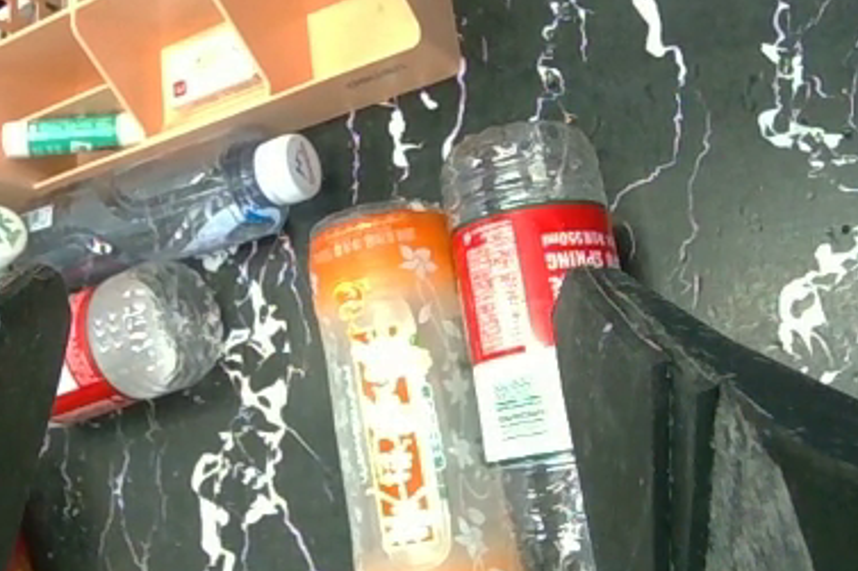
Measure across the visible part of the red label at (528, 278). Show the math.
True span ≈ 5.9 cm
Edges: (462, 294), (617, 258)
Apparent span = √((617 − 462)² + (294 − 258)²) = 159 px
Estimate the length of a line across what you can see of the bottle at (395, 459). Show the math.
True span ≈ 5.4 cm
Edges: (342, 467), (479, 447)
Apparent span = √((479 − 342)² + (467 − 447)²) = 138 px
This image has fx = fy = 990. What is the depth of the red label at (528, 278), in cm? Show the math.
Depth = focal length × true span / apparent span = 990 × 5.9 / 159 = 36.7 cm
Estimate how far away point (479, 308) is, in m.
0.367
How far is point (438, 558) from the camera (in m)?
0.353
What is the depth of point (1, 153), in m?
0.522
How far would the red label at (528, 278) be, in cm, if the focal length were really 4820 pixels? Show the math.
Depth = focal length × true span / apparent span = 4820 × 5.9 / 159 = 178.9 cm
